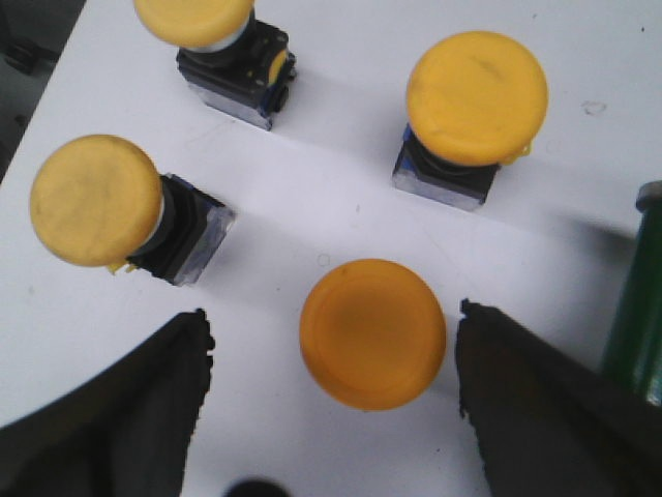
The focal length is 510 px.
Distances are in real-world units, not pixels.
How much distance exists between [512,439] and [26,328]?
20.4 centimetres

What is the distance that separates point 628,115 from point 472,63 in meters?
0.107

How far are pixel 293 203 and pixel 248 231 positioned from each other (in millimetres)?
22

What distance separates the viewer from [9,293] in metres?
0.221

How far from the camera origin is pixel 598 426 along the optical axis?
0.070 metres

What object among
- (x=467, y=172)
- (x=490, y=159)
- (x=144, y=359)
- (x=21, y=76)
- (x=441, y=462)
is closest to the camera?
(x=144, y=359)

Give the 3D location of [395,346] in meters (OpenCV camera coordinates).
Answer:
(0.016, 0.031, 0.130)

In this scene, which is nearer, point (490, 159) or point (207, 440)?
point (490, 159)

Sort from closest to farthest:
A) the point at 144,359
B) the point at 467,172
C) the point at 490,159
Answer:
the point at 144,359, the point at 490,159, the point at 467,172

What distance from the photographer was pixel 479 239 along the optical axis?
8.13 inches

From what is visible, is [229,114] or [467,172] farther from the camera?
[229,114]

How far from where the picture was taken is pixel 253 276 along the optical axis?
8.37 inches

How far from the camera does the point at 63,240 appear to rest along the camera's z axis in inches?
5.61

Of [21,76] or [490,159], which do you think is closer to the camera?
[490,159]

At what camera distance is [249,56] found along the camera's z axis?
180 millimetres

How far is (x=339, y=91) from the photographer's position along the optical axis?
0.732ft

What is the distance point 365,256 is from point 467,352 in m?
0.095

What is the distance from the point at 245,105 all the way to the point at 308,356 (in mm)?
109

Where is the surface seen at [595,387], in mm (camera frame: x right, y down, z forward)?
(41, 25, 79)

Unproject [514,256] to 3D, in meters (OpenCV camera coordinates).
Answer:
(0.073, 0.012, 0.204)

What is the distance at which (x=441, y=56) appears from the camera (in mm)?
143

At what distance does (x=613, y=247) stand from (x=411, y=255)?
3.10 inches

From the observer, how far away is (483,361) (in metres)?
0.108
